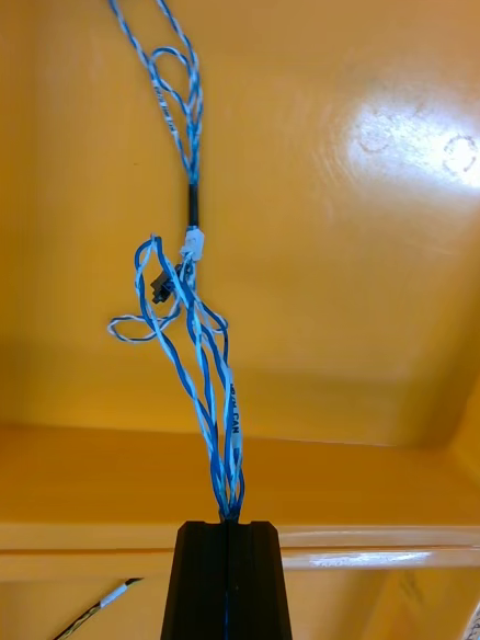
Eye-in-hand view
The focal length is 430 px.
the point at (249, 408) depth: 25.7 centimeters
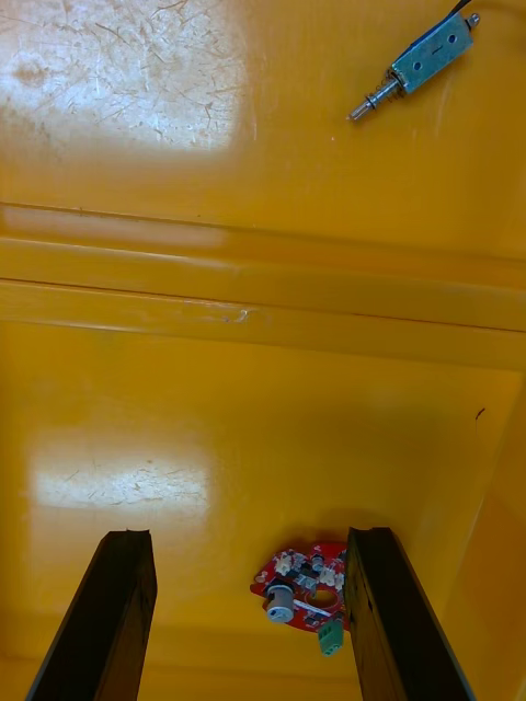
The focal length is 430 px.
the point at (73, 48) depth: 18.2 centimeters
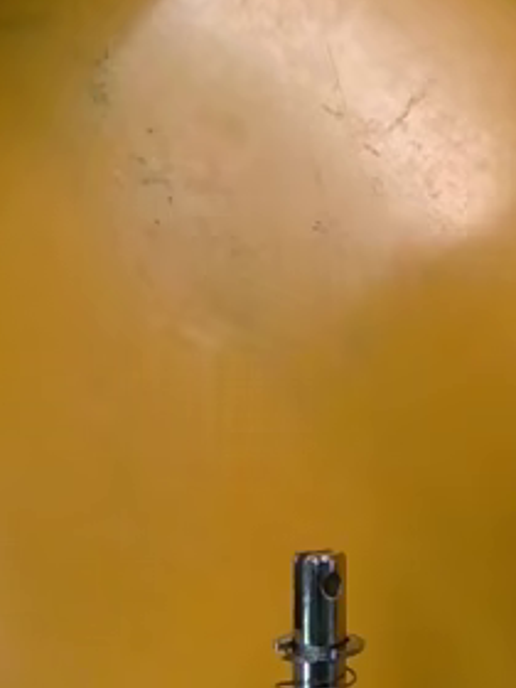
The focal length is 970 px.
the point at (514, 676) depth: 14.6 centimeters
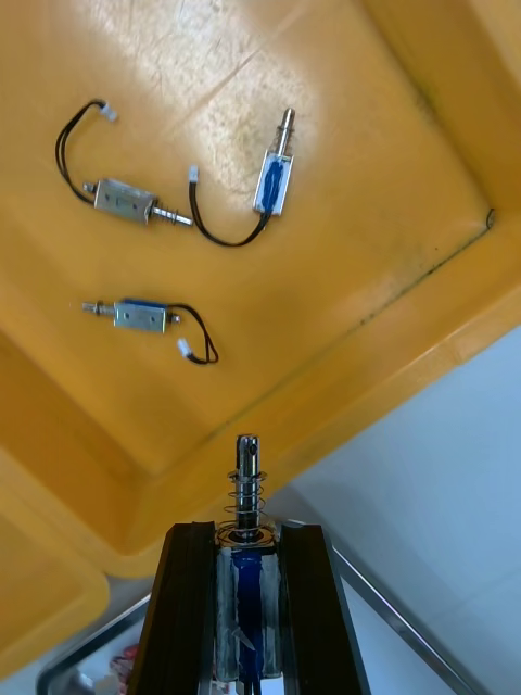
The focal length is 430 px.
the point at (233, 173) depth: 23.4 centimeters
